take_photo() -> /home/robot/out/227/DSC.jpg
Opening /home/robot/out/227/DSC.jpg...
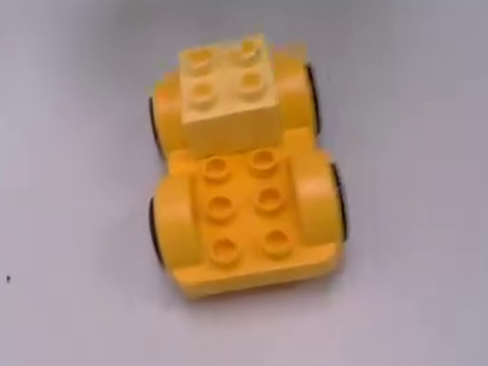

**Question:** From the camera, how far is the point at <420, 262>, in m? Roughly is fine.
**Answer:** It's about 0.17 m away.

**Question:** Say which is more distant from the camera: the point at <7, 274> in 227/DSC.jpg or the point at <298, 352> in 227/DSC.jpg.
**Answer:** The farther one is the point at <7, 274> in 227/DSC.jpg.

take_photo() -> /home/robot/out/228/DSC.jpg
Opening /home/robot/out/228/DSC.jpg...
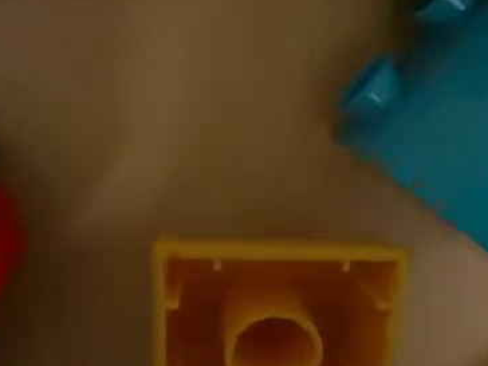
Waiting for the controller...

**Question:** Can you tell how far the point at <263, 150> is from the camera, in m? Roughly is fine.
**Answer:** Estimated at 0.08 m.

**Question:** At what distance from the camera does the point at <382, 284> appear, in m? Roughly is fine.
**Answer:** About 0.07 m from the camera.

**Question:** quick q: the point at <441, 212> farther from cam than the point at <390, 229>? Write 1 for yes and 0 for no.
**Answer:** 0

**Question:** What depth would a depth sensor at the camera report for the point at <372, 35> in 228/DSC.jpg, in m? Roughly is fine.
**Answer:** I'd say 0.08 m.

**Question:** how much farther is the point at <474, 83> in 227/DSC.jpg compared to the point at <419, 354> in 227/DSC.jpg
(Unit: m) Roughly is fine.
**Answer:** 0.06 m.

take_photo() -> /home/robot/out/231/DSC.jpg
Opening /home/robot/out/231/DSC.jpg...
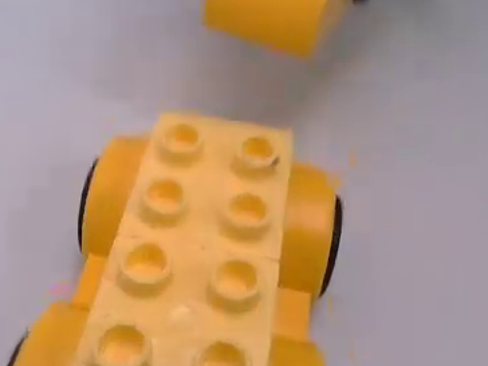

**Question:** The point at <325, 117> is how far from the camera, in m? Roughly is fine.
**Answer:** Close to 0.19 m.

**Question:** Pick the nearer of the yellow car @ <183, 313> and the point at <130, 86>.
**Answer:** It's the yellow car @ <183, 313>.

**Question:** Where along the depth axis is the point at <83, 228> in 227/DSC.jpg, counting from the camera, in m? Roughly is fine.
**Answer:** The depth is 0.20 m.

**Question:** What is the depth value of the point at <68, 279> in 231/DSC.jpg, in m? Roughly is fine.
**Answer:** Roughly 0.14 m.

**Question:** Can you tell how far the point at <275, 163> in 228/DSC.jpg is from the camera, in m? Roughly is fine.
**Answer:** It's roughly 0.08 m from the lens.

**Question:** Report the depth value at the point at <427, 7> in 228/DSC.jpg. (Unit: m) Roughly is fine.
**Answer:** Close to 0.07 m.

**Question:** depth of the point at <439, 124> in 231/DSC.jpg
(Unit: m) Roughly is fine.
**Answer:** Close to 0.20 m.

